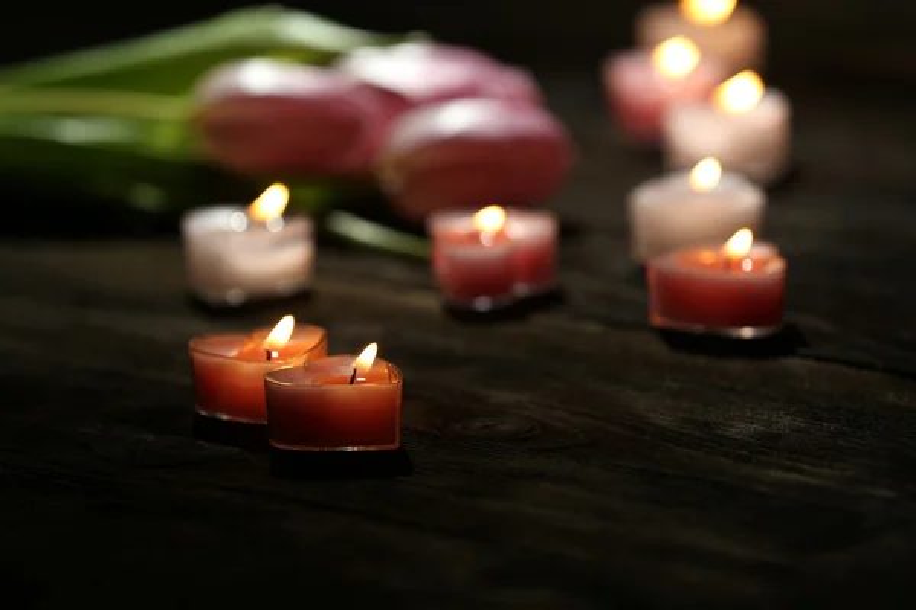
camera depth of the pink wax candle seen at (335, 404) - 53.4 cm
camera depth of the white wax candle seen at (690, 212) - 68.3 cm
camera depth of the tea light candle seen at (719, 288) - 61.7 cm
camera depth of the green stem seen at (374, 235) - 73.1 cm
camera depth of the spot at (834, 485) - 51.7 cm
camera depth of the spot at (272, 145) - 73.4 cm
